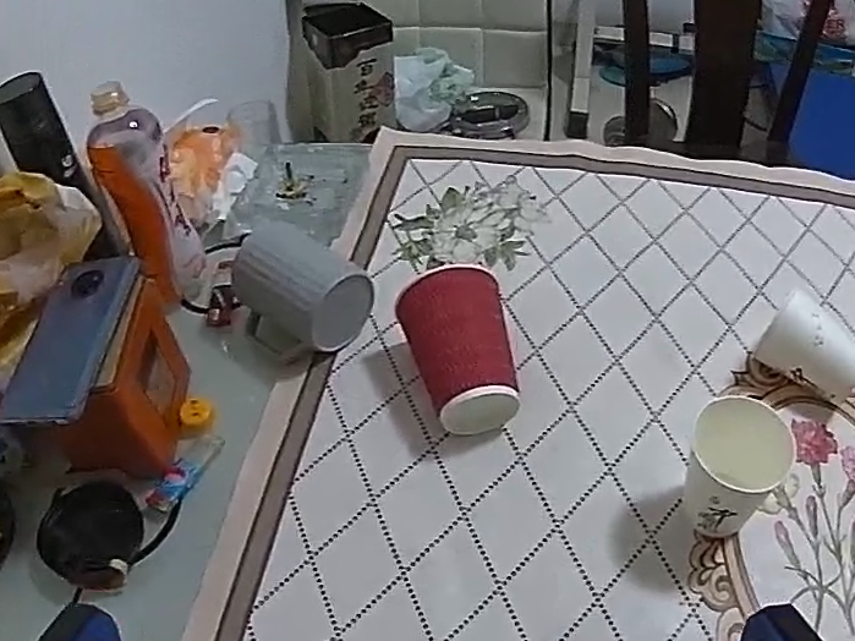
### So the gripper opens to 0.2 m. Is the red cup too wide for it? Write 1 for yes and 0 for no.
0

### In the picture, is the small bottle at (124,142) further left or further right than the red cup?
left

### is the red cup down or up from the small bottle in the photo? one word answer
down

